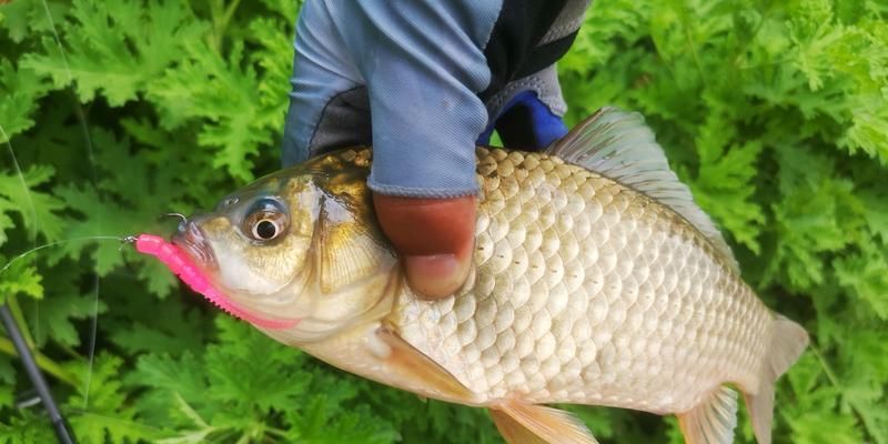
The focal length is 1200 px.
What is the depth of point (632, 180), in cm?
37.7
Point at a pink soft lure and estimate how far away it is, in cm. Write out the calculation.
Pixel: (200, 280)
Edge pixels: (138, 236), (283, 329)
Apparent span = sqrt((283 - 138)^2 + (329 - 236)^2) = 172 px
Physical span ≈ 4.6 cm
Distance = focal length * physical span / apparent span = 1200 * 4.6 / 172 = 32.1 cm
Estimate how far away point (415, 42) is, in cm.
30.2
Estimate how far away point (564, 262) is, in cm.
35.2
